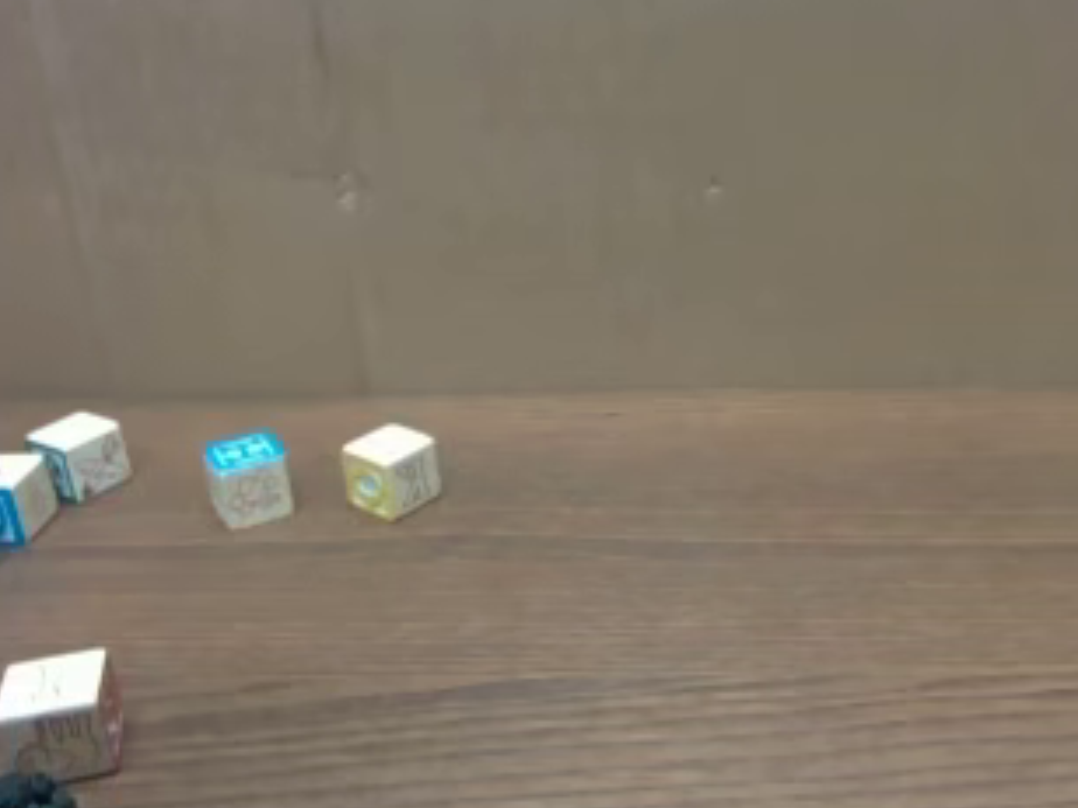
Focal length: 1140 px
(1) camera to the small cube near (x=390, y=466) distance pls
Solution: 50.1 centimetres
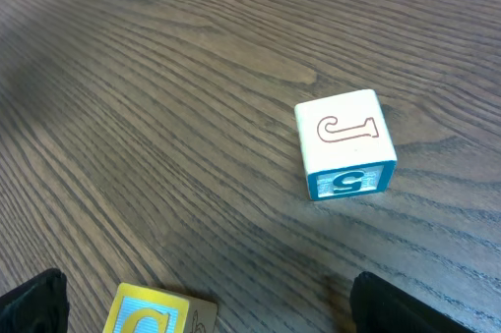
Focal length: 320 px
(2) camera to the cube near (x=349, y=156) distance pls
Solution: 11.1 centimetres
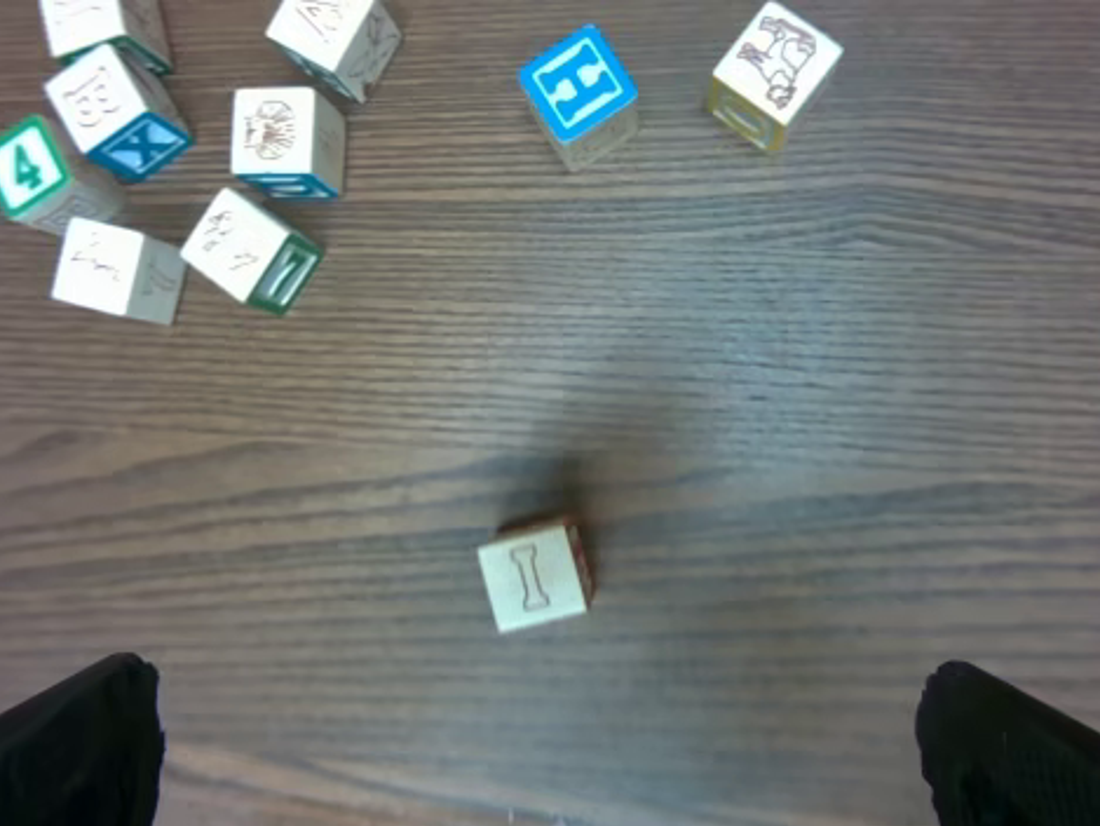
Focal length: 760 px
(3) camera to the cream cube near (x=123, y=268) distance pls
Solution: 26.7 centimetres
